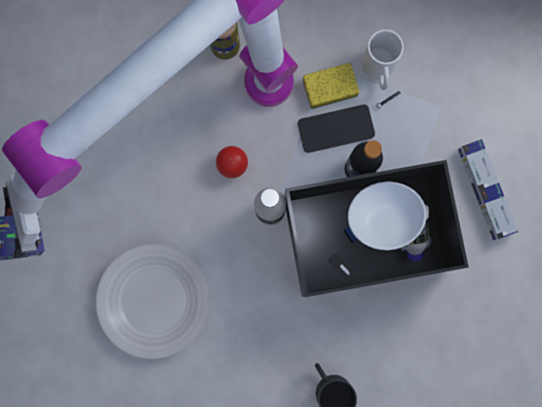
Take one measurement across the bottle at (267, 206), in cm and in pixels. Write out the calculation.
Actual size ≈ 5.8 cm
Endpoints: (254, 206), (285, 206)
Size in the image = 285 - 254 = 31 px
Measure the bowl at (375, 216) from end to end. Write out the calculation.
Actual size ≈ 13.9 cm
Endpoints: (348, 216), (425, 216)
Size in the image = 425 - 348 = 77 px
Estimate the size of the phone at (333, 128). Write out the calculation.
Actual size ≈ 14.9 cm
Endpoints: (301, 136), (372, 120)
Size in the image = sqrt((372 - 301)^2 + (136 - 120)^2) = 73 px
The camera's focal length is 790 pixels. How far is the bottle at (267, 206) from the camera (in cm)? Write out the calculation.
Depth = focal length * actual size / size in the image = 790 * 5.8 / 31 = 147.8 cm
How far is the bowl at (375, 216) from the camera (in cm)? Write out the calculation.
Depth = focal length * actual size / size in the image = 790 * 13.9 / 77 = 142.6 cm
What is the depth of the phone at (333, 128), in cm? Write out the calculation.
Depth = focal length * actual size / size in the image = 790 * 14.9 / 73 = 161.2 cm
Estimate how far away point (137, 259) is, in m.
1.58
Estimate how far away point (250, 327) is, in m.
1.57
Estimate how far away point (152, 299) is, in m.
1.58
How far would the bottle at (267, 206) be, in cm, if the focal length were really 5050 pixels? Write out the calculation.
Depth = focal length * actual size / size in the image = 5050 * 5.8 / 31 = 944.8 cm
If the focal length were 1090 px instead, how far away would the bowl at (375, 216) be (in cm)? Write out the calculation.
Depth = focal length * actual size / size in the image = 1090 * 13.9 / 77 = 196.8 cm
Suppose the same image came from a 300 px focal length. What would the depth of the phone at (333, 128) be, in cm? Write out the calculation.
Depth = focal length * actual size / size in the image = 300 * 14.9 / 73 = 61.2 cm
